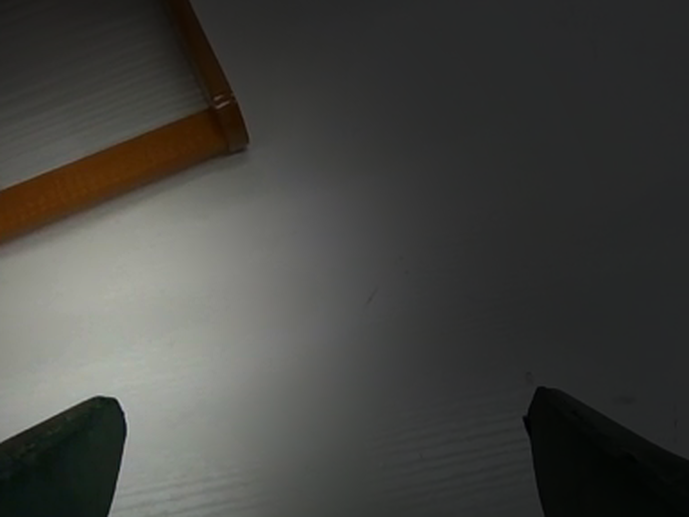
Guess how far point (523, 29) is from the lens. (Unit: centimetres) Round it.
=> Approx. 40cm
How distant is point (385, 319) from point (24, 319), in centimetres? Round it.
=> Approx. 17cm
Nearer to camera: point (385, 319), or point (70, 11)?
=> Point (385, 319)
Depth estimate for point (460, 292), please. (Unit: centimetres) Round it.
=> Approx. 34cm
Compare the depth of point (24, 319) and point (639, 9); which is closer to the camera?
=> Point (24, 319)
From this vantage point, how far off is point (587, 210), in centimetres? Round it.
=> Approx. 35cm
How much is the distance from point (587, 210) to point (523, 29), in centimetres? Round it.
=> Approx. 11cm
